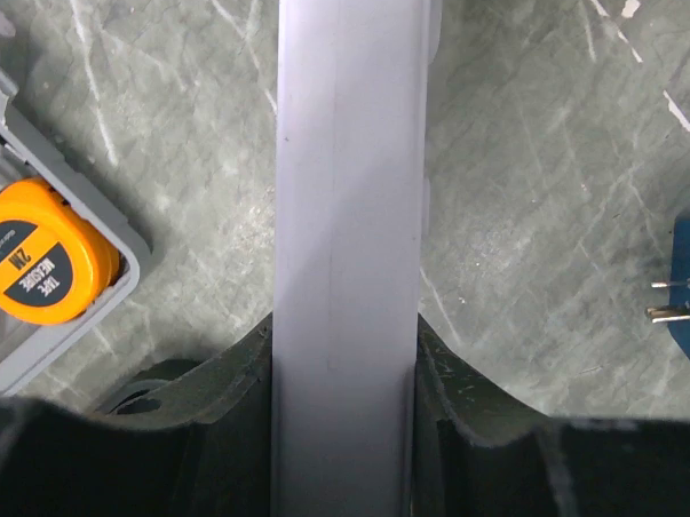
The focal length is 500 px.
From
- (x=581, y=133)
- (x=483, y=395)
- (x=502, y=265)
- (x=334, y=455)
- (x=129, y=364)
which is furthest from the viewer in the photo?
(x=129, y=364)

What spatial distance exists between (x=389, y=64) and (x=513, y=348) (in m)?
0.190

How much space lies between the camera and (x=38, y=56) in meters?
0.216

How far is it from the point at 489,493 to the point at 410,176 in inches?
2.56

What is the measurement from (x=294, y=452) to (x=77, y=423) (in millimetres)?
71

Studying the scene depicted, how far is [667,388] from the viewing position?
248 mm

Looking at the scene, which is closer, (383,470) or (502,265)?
(383,470)

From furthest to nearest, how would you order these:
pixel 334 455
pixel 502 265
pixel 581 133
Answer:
pixel 502 265 → pixel 581 133 → pixel 334 455

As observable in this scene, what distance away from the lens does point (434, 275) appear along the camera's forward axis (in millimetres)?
237

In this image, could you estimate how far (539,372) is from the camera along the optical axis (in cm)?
25.0

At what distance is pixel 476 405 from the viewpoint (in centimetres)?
7.7

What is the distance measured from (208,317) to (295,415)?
0.524 ft

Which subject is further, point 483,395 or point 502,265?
point 502,265

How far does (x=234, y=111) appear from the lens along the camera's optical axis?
0.218 meters

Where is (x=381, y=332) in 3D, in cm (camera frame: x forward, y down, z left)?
(10.2, 1.5, -0.8)

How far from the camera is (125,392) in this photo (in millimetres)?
232

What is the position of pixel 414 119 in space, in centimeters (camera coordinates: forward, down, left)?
(9.7, -2.7, -1.4)

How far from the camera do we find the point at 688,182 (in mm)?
212

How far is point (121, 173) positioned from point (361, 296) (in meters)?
0.174

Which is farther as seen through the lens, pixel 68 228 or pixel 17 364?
pixel 17 364

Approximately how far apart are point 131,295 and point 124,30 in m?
0.123

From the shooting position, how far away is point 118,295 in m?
0.226

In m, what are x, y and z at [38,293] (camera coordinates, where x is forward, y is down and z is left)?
(0.225, 0.015, 0.135)
